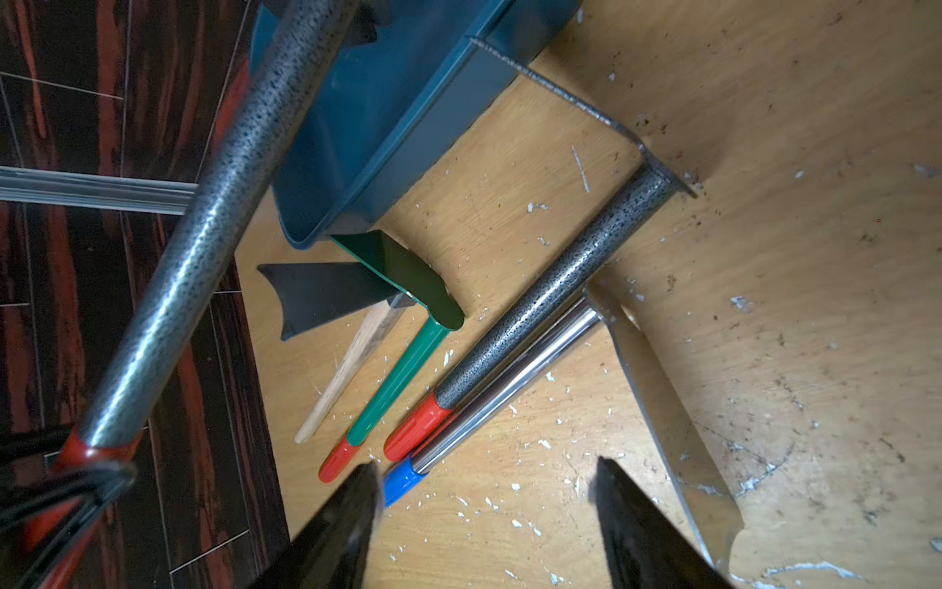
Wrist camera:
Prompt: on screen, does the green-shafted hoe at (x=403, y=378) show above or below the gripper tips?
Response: In the shot, the green-shafted hoe at (x=403, y=378) is above the gripper tips.

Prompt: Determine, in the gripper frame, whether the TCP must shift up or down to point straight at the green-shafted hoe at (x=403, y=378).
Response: The gripper should go down.

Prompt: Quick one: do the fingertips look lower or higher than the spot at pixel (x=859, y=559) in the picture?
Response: In the picture, the fingertips appear higher than the spot at pixel (x=859, y=559).

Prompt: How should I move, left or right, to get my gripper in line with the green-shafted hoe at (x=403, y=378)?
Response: Left, that's it.

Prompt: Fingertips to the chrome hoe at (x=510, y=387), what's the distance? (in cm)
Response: Something like 14.0 centimetres.

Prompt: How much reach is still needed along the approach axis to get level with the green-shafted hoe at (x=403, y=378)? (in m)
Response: 0.192 metres forward.

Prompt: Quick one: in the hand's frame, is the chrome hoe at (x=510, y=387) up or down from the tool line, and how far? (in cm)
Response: The gripper should go 7.2 centimetres down.

